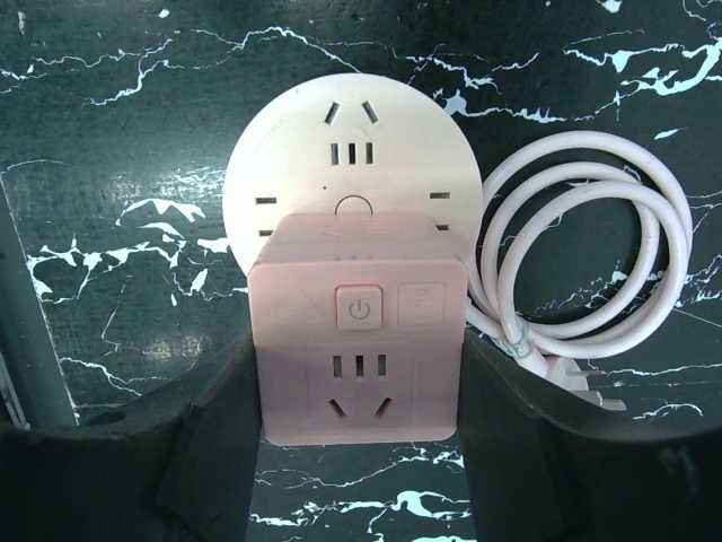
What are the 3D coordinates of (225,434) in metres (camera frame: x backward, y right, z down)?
(-0.098, -0.031, 0.035)

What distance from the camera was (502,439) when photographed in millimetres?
93

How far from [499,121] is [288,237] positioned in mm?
108

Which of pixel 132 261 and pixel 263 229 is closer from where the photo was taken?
pixel 263 229

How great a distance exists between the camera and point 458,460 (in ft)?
0.821

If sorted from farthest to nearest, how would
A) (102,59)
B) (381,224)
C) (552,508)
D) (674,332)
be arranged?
(674,332), (102,59), (381,224), (552,508)

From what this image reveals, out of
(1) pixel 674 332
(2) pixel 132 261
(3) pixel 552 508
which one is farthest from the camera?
(1) pixel 674 332

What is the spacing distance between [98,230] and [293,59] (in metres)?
0.115

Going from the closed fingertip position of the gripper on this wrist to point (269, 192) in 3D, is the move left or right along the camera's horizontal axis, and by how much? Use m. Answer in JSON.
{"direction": "left", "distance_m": 0.034}

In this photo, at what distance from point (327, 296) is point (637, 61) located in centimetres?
16.5

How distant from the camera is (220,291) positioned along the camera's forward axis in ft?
0.685

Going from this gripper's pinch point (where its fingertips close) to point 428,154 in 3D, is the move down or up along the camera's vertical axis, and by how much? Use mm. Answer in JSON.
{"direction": "up", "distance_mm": 63}

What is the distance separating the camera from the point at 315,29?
170 millimetres

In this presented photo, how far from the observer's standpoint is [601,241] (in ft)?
0.673

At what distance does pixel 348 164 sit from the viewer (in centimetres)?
16.0

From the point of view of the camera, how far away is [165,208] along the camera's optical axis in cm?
19.4

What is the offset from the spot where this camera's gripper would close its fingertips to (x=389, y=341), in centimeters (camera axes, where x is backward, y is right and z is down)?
(3.0, 0.8, -0.2)

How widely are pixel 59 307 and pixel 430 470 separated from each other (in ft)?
0.695

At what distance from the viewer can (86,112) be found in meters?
0.178

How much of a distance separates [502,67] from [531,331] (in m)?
0.117

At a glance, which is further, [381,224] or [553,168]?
[553,168]

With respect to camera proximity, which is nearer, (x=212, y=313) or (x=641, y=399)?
(x=212, y=313)

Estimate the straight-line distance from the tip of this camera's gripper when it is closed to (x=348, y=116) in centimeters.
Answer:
7.5

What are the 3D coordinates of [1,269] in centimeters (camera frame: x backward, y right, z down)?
(-20.7, -17.3, -0.3)

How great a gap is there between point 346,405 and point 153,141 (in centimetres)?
13.7

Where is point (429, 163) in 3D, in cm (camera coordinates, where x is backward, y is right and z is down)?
(-16.1, 2.3, -4.1)

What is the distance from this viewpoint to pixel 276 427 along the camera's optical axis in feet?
0.418
